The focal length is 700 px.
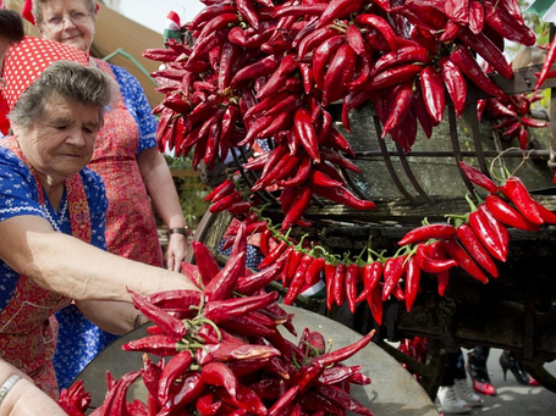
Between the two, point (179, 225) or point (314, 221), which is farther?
point (179, 225)

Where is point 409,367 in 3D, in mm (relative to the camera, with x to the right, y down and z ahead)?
(501, 612, 2734)

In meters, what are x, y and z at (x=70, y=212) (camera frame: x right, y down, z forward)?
(-0.61, 0.01, 2.01)

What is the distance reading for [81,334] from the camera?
2.46 m

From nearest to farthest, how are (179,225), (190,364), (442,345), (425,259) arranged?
(190,364)
(425,259)
(442,345)
(179,225)

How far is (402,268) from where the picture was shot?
1630mm

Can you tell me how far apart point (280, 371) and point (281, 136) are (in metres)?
0.61

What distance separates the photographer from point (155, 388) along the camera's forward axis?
4.23 feet

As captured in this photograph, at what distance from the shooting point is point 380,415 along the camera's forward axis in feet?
5.01

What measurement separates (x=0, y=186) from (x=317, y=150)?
769mm

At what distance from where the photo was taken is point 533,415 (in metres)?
3.80

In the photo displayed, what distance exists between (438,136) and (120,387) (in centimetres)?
192

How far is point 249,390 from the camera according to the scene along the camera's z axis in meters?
1.28

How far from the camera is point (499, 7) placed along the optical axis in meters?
1.44

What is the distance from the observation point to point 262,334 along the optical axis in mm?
1393

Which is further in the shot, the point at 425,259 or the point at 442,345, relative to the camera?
the point at 442,345

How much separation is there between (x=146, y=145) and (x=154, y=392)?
174 cm

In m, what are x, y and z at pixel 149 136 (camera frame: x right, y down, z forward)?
(-0.54, -0.30, 2.90)

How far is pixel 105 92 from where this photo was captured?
190cm

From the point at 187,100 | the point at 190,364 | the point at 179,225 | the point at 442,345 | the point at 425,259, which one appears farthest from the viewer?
the point at 179,225

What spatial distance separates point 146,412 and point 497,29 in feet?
3.33

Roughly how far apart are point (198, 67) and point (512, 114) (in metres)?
1.53

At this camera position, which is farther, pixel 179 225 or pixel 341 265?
pixel 179 225
